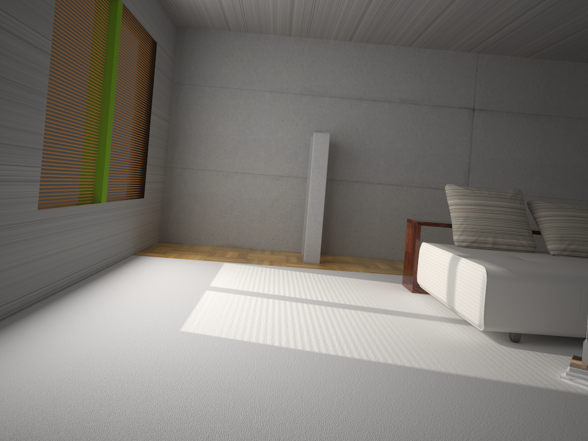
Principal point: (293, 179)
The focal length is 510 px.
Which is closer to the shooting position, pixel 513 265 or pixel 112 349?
pixel 112 349

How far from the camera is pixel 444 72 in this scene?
7.51m

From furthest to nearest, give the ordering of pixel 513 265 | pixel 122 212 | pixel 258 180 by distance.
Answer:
1. pixel 258 180
2. pixel 122 212
3. pixel 513 265

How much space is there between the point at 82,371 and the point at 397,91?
6072mm

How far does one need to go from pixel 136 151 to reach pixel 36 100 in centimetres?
329

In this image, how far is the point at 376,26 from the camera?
21.9ft

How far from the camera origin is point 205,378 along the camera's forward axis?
2488mm

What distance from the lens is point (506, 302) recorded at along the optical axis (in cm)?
347

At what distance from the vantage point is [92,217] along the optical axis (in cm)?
456

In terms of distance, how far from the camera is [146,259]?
5742 mm

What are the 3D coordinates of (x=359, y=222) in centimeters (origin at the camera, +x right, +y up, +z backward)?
(97, -63, -745)

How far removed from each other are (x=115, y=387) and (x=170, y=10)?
547cm

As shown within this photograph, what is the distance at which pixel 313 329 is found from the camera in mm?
3484

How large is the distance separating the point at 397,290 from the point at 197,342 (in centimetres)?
265

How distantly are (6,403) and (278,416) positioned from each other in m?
1.11

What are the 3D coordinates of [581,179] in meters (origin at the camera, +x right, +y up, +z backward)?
(4.29, 0.01, -7.57)

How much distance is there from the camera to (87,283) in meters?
4.32

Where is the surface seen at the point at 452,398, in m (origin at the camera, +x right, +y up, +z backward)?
(0.78, -1.07, -2.49)

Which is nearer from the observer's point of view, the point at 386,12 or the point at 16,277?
the point at 16,277

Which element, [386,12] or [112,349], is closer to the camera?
[112,349]

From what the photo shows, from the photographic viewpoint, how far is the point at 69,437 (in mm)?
1849

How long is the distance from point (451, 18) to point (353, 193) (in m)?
2.73

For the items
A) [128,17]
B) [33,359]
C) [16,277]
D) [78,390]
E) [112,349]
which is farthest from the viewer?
[128,17]
